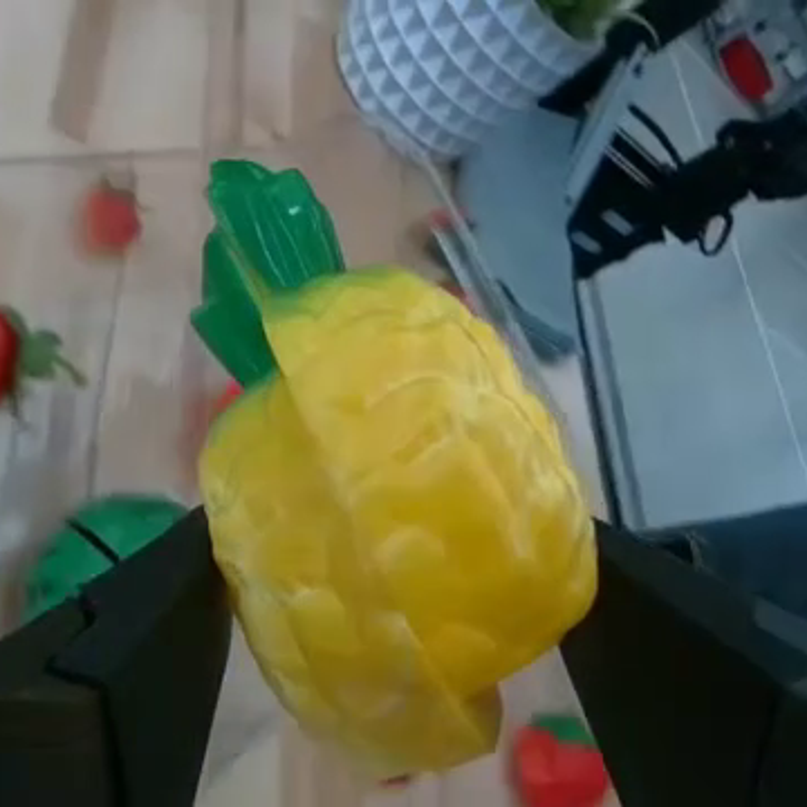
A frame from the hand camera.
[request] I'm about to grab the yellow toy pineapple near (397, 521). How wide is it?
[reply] 4.0 cm.
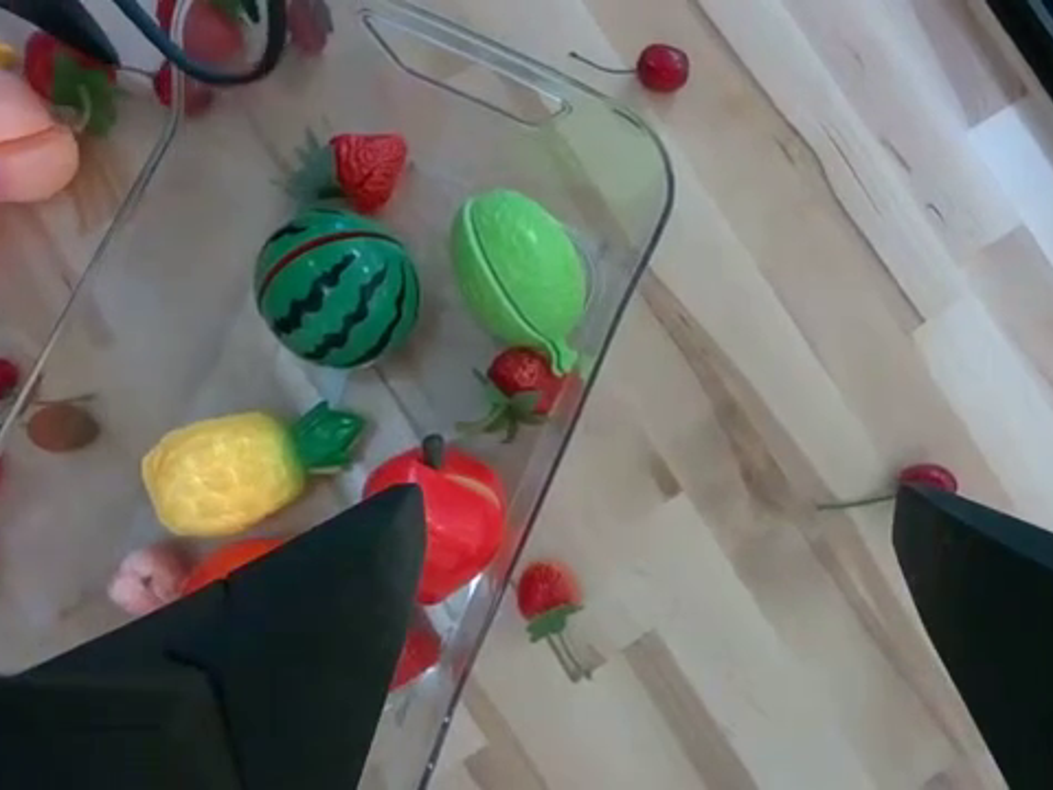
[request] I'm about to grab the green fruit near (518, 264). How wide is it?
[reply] 6.8 cm.
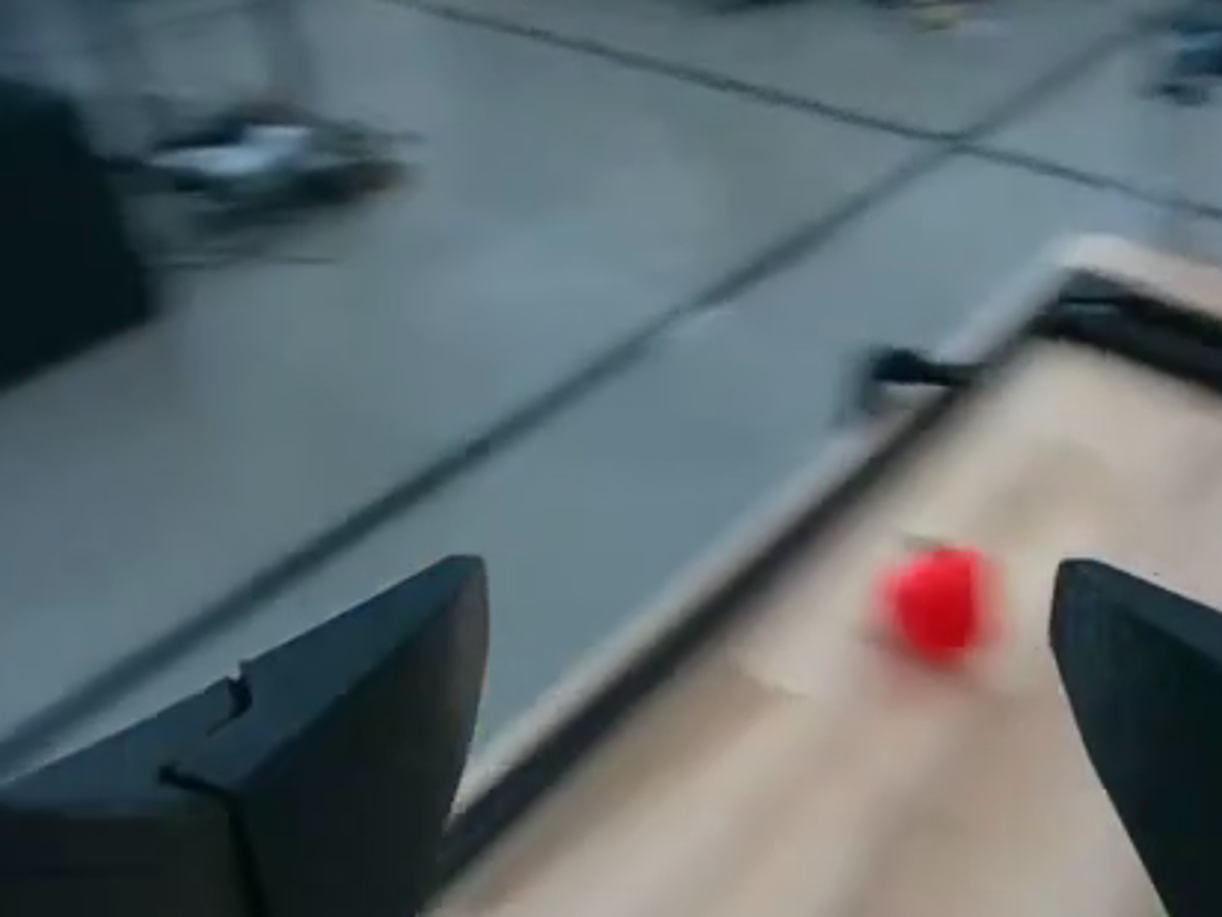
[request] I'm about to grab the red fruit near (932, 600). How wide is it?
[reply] 4.7 cm.
